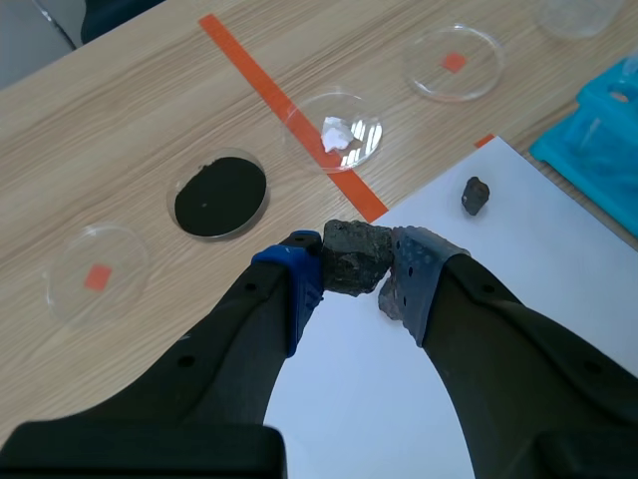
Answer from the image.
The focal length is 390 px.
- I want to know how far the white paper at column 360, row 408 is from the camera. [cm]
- 26.3 centimeters
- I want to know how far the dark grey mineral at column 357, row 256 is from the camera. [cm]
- 13.9 centimeters
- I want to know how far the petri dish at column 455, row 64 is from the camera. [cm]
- 37.0 centimeters
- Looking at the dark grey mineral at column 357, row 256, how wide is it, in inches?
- 1.0 inches
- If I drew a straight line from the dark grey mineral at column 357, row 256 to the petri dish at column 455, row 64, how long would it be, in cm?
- 31.2 centimeters
